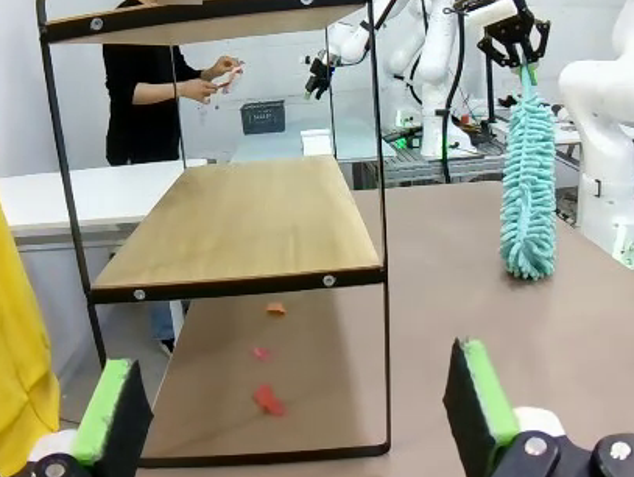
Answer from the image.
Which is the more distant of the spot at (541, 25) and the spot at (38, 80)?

the spot at (38, 80)

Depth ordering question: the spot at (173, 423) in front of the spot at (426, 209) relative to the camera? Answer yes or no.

yes

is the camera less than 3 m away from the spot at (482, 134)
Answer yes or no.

yes

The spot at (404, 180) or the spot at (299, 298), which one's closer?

the spot at (299, 298)

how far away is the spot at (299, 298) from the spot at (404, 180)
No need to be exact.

approximately 1.51 m

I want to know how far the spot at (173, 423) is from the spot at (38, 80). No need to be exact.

approximately 2.18 m

